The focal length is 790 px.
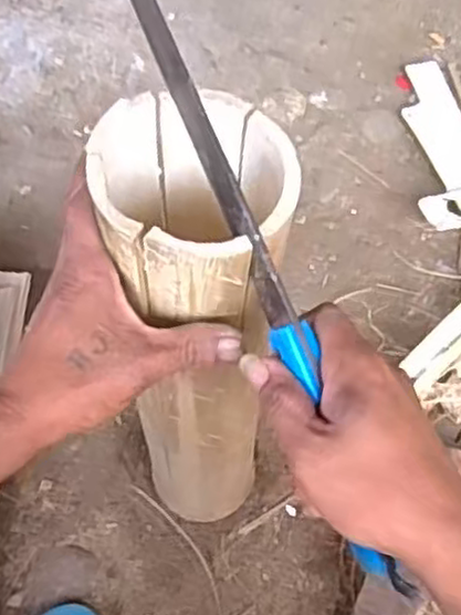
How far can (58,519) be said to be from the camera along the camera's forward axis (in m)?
0.776

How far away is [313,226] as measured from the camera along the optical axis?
39.21 inches

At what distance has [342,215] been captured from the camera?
100.9cm

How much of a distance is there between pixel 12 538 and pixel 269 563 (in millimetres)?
252

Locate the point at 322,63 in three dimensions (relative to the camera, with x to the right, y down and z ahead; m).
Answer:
(0.132, -0.346, 1.132)

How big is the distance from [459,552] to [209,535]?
19.90 inches

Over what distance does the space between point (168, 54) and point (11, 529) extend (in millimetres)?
543

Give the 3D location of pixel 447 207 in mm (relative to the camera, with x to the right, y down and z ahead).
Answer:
(265, -121, 957)

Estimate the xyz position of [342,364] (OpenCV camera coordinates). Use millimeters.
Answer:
(51, 26, 353)

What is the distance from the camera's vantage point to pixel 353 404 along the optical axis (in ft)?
1.108

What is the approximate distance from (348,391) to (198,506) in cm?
40.1

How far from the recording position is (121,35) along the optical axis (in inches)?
44.43

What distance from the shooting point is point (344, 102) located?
1.084 m

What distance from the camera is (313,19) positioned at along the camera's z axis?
117.5 centimetres

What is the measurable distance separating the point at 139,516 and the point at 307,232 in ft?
1.346

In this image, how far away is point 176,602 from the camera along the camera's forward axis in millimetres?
744

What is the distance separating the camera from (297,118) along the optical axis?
1072 mm

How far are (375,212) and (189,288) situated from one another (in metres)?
0.653
